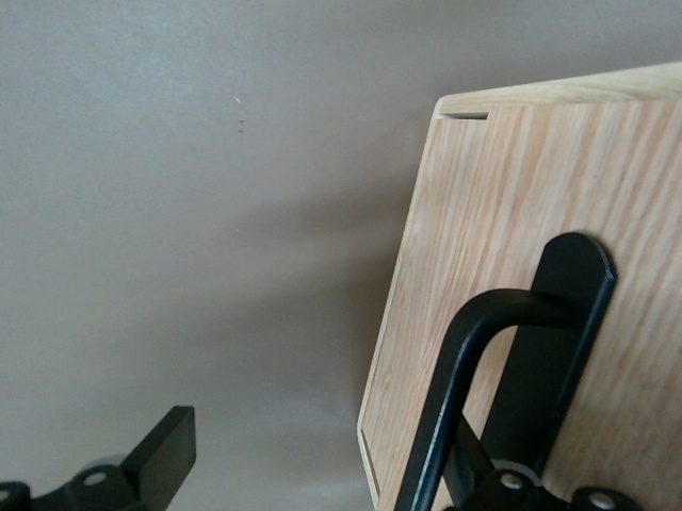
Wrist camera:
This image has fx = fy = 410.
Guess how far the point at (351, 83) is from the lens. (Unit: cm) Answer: 32.4
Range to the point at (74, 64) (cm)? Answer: 29.0
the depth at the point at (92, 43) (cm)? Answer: 28.7
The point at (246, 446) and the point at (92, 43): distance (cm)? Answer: 37.9
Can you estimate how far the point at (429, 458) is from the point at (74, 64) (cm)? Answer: 33.7
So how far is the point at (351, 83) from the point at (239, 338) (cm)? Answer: 24.1
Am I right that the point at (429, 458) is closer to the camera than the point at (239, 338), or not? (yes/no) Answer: yes
